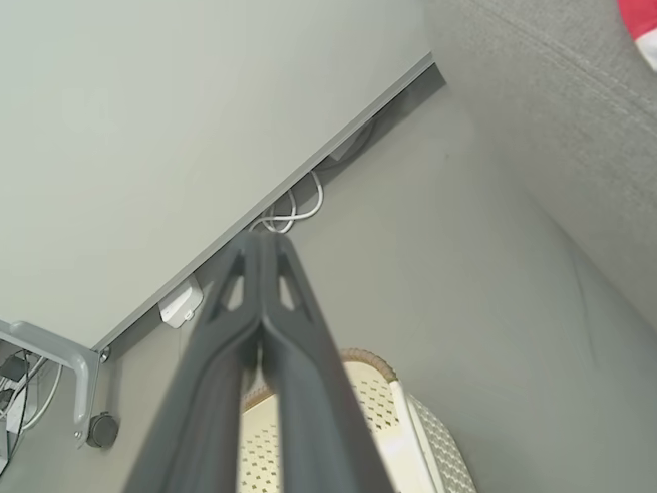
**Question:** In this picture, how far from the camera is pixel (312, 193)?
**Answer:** Roughly 0.92m

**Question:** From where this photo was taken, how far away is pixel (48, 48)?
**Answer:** Roughly 0.61m

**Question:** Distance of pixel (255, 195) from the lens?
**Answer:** Roughly 0.86m

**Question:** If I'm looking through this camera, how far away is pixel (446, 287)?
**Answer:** Roughly 0.65m

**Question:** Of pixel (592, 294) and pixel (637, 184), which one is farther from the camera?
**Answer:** Pixel (592, 294)

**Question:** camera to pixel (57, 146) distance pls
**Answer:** Roughly 0.70m

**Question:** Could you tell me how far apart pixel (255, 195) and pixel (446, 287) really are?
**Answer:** Roughly 0.38m

